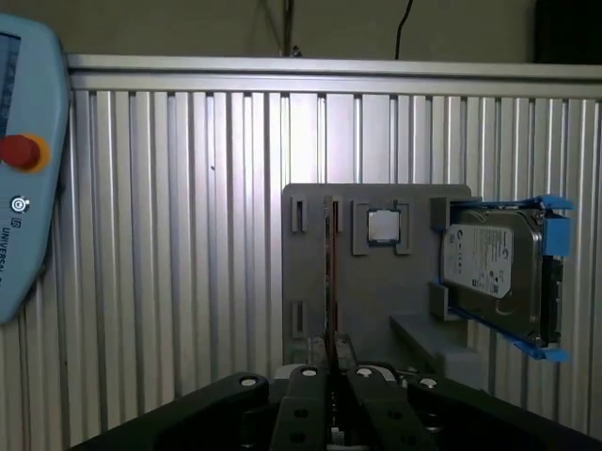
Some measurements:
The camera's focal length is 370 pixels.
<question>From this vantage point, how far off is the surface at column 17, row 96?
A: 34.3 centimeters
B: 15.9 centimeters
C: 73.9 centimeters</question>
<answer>A: 34.3 centimeters</answer>
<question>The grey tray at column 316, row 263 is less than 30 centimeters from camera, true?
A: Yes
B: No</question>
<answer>B: No</answer>
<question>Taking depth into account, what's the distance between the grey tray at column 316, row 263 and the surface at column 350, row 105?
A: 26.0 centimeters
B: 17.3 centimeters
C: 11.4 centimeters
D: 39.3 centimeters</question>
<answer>B: 17.3 centimeters</answer>
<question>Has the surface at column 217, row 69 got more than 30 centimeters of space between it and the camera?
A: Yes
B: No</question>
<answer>A: Yes</answer>
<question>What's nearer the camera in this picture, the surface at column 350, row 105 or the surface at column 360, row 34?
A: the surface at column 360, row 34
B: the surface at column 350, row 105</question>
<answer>B: the surface at column 350, row 105</answer>
